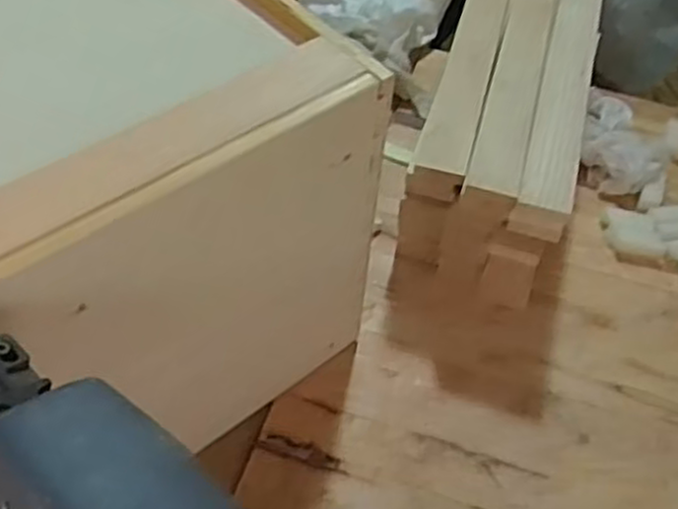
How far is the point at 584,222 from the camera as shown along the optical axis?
2.461ft

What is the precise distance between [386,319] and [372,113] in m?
0.25

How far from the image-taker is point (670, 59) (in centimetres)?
198.0

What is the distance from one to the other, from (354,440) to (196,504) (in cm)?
33.9

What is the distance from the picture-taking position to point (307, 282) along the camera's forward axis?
1.758ft

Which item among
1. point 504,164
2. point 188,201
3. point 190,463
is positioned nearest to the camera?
point 190,463

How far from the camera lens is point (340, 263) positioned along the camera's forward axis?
54.9cm

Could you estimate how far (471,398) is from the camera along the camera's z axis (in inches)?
24.92

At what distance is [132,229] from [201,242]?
53 mm

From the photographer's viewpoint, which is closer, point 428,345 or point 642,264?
point 428,345

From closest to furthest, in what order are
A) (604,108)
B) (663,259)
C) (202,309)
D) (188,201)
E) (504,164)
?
(188,201), (202,309), (504,164), (663,259), (604,108)

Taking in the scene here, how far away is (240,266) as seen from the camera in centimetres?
47.3

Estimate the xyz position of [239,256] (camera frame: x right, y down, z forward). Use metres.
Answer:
(-0.059, 0.001, 0.467)

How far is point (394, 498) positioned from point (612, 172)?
38.9 cm

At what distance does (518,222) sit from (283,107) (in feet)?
0.84

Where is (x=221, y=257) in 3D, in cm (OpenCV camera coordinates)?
(-6.8, 0.2, 45.4)

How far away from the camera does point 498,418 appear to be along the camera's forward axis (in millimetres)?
624

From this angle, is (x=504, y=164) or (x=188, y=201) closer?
(x=188, y=201)

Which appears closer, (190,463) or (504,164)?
(190,463)

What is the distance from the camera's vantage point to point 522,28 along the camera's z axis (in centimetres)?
72.3

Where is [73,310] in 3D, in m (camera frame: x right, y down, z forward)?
(-0.133, 0.028, 0.391)

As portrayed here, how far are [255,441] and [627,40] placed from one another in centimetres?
120.2

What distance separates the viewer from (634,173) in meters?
0.76
